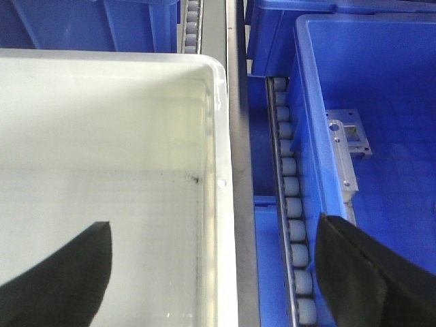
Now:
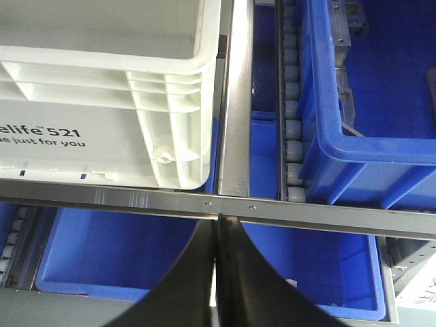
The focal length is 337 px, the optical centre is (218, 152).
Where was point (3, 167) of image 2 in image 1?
out of view
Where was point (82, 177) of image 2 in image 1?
out of view
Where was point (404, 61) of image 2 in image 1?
[411, 191]
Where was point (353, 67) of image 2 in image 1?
[359, 201]
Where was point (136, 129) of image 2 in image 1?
out of view
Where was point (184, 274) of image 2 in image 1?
on the gripper
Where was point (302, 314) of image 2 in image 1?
on the gripper
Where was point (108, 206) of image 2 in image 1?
out of view
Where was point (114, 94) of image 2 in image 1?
out of view
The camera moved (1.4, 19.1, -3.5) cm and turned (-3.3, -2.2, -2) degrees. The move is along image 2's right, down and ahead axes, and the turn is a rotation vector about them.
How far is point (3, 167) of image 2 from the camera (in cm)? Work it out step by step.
Match in image 1: out of view, so can't triangulate
Depth ≈ 39.9 cm
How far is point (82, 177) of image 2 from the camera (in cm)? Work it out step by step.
Match in image 1: out of view, so can't triangulate
Depth ≈ 40.3 cm
